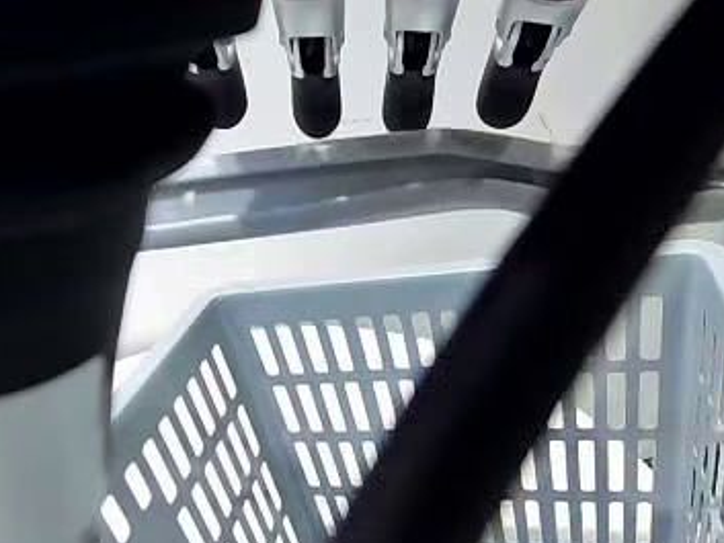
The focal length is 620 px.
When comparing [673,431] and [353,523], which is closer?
[353,523]

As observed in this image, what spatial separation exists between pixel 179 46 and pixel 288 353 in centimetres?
31.5

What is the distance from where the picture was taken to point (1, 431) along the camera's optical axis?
0.065 m

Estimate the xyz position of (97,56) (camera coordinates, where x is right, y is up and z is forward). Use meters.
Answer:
(-0.023, 0.019, 0.051)

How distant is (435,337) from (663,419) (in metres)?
0.122

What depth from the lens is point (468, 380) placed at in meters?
0.055

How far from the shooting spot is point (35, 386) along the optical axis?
6.4 centimetres

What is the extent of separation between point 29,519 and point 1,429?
1.4cm

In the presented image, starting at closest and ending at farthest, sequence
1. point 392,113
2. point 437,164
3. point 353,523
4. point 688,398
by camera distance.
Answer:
point 353,523, point 437,164, point 392,113, point 688,398

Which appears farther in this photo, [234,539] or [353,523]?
[234,539]

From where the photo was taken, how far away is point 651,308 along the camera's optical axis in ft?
1.055

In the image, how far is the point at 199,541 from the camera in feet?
1.033

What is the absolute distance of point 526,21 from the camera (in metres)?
0.140

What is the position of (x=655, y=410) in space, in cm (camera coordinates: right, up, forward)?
(15.1, -7.1, 34.6)

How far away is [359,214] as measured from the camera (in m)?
0.126

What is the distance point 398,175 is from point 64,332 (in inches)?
2.94

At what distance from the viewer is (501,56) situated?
156mm

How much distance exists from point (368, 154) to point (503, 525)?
342mm

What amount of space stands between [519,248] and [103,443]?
0.184 feet

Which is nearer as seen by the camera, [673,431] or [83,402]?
[83,402]

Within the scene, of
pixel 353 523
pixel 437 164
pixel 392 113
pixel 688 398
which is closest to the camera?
pixel 353 523

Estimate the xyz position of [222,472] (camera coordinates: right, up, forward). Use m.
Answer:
(-0.077, -0.109, 0.344)

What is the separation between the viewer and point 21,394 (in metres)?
0.064
